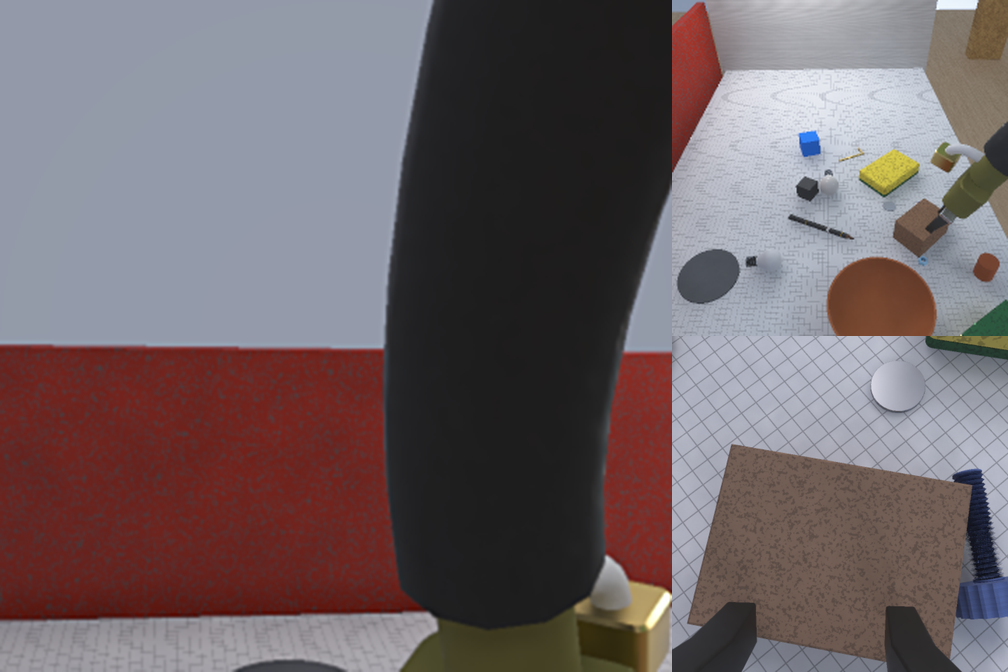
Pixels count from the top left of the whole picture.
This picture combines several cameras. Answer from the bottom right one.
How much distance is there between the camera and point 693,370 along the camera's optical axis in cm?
17.6

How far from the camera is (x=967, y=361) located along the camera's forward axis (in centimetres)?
17.1

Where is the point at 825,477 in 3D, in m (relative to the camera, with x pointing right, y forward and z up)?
(-0.004, 0.119, 0.008)

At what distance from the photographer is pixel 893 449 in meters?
0.166

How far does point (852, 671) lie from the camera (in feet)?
0.492

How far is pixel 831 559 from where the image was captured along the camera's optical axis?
0.114 metres

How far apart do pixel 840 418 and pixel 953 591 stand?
93mm

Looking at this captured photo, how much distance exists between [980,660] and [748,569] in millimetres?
100

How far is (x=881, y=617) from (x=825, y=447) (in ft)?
0.273

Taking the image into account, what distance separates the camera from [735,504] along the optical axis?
0.388ft

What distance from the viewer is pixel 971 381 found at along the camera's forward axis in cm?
17.0

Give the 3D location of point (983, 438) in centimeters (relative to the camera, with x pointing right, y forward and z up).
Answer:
(6.3, 16.5, 2.9)

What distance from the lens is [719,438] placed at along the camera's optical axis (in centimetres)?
17.0

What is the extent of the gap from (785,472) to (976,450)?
90 millimetres

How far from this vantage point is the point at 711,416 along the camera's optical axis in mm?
172

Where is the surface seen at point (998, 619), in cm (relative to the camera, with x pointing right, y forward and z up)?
(6.4, 15.1, -4.7)
